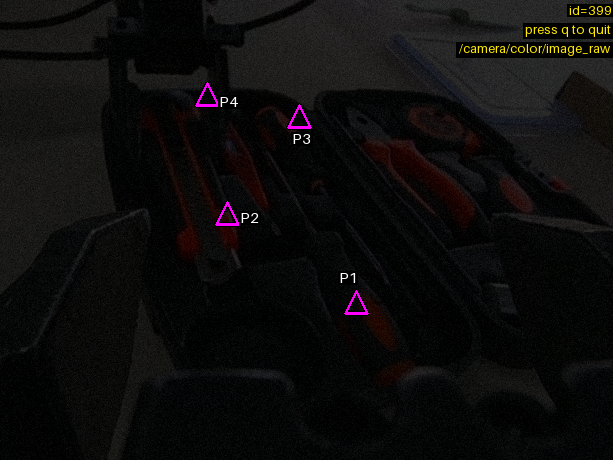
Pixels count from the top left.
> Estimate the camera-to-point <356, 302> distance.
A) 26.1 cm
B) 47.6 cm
A
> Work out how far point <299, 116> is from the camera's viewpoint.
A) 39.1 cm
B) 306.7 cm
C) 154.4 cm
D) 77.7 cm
A
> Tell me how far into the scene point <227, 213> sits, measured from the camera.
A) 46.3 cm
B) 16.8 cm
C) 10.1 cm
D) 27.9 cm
D
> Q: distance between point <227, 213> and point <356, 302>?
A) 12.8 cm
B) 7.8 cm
B
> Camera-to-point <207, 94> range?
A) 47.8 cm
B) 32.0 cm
B
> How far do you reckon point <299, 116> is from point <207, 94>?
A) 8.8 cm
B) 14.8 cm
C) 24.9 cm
A
